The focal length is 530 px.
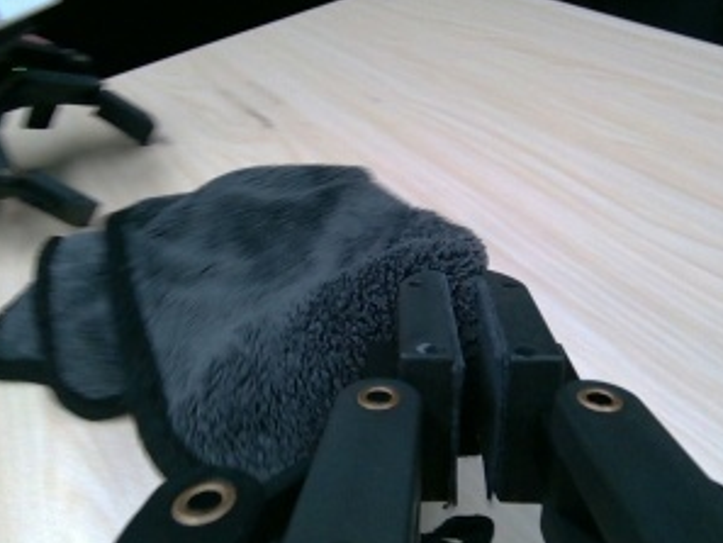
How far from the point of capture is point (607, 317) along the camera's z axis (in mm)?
238

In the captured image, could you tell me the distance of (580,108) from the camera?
0.37m

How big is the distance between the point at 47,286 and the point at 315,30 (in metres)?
0.38

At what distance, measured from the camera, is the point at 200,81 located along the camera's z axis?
48.4cm

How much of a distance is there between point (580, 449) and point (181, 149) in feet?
1.28

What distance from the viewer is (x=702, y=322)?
0.23m

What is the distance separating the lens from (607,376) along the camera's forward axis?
0.22 m

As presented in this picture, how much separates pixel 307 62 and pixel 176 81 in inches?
4.69

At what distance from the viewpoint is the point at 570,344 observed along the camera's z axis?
230mm

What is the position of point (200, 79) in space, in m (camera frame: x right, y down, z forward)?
(-0.143, -0.173, 0.487)

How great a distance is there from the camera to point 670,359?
21.7 cm

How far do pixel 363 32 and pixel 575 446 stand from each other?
529 millimetres

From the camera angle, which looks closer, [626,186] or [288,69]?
[626,186]

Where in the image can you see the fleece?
(259, 300)

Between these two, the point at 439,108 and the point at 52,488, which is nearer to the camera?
the point at 52,488

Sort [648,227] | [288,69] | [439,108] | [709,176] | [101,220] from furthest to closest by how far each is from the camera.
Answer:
1. [288,69]
2. [439,108]
3. [101,220]
4. [709,176]
5. [648,227]

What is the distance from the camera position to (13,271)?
1.058ft

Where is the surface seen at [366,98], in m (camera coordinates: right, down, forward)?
(0.005, -0.137, 0.420)
